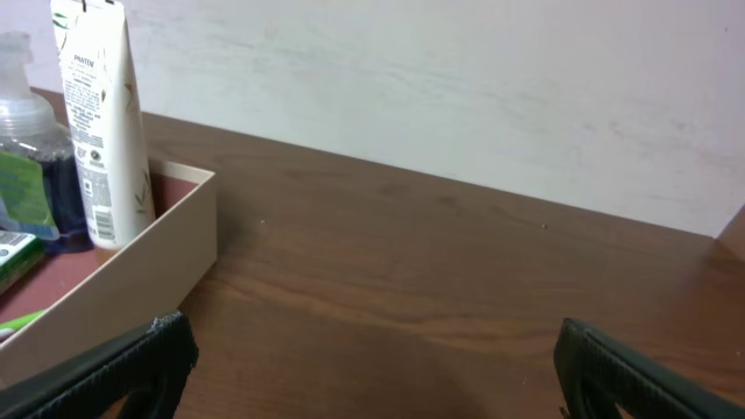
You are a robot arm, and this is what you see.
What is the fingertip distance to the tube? approximately 25.4cm
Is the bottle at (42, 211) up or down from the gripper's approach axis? down
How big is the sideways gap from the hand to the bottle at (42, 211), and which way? left 26.1cm
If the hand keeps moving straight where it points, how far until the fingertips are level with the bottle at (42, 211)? approximately 19.5cm
